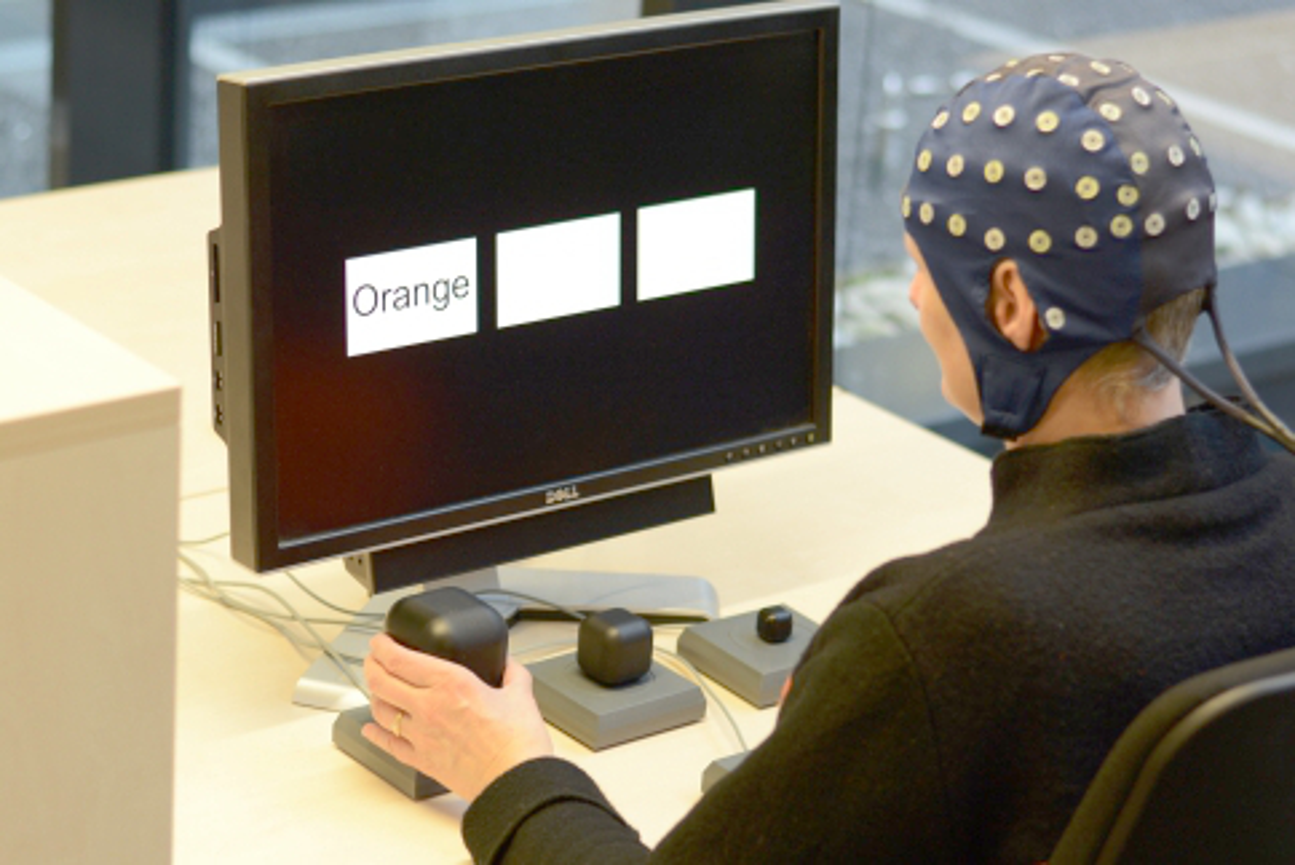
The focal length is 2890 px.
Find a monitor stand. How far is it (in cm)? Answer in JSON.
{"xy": [512, 609], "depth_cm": 225.5}
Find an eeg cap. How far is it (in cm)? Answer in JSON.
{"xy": [1058, 215], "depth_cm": 174.5}
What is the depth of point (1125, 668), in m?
1.669
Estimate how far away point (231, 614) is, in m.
2.257
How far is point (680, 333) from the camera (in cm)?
224.5
